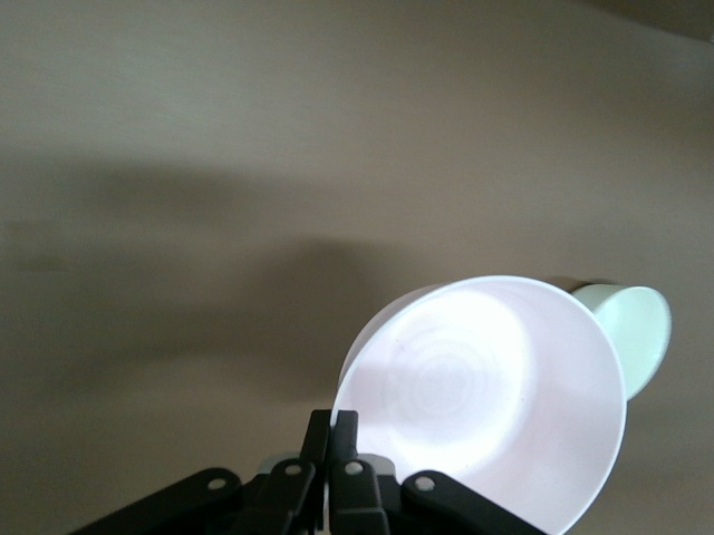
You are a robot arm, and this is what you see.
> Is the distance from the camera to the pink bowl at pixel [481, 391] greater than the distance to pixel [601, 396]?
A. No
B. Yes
B
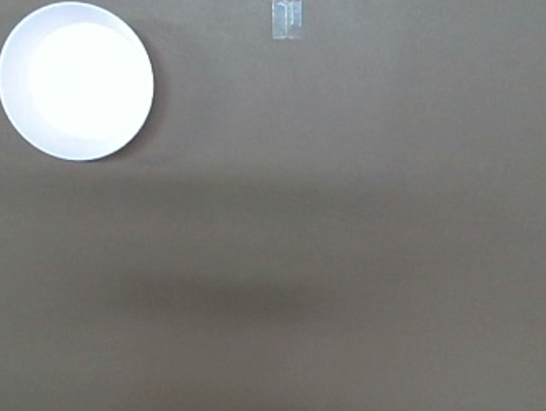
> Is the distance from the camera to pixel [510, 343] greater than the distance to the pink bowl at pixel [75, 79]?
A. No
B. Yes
B
